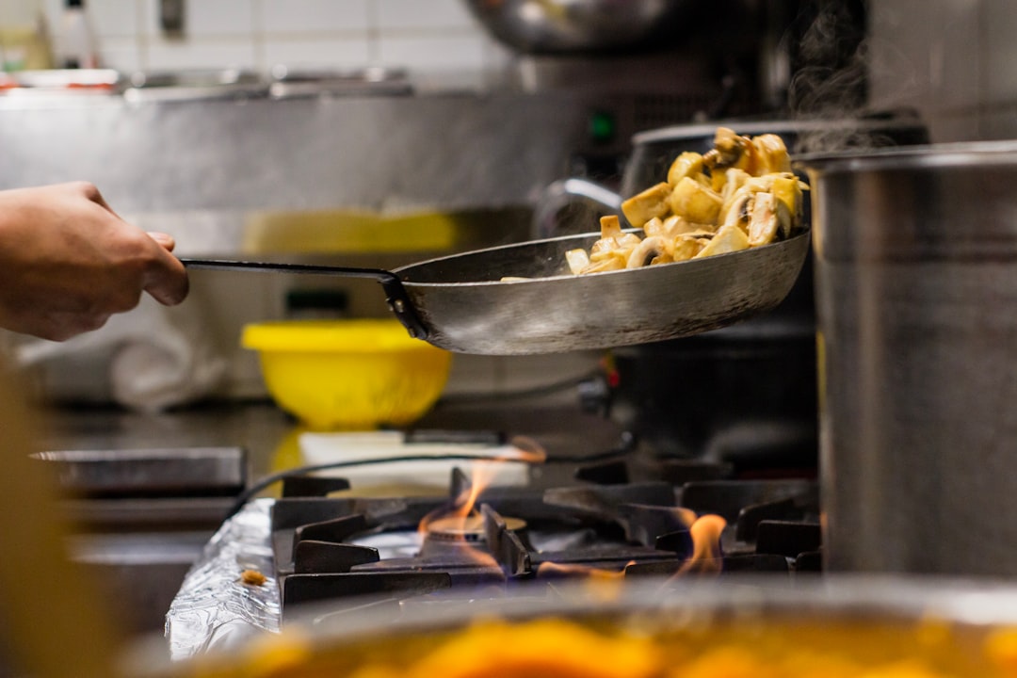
<question>Does the black cable at (x=391, y=460) or the yellow plastic bowl sit farther from the camera? Reply in plain English.</question>
<answer>Seen from the camera, of the black cable at (x=391, y=460) and the yellow plastic bowl the further one is the yellow plastic bowl.</answer>
<question>the frying pan or the gas stove nearer to camera
Reply in plain English.</question>
<answer>Comparing the frying pan with the gas stove, the nearer to the camera is the frying pan.</answer>
<question>What's the real length of the pan rim at (x=566, y=277), longest dimension (meters)? Reply in plain English.</question>
<answer>The maximum extent of the pan rim at (x=566, y=277) is roughly 0.30 metres.</answer>
<question>Quick question, how long is the yellow plastic bowl (meters)? Reply in plain English.</question>
<answer>End to end, the yellow plastic bowl spans about 0.23 metres.</answer>
